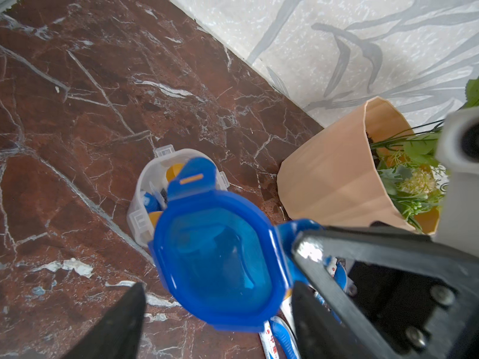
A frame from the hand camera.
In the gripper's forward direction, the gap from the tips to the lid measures 18mm.
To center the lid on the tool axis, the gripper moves 1mm left and 10mm up.
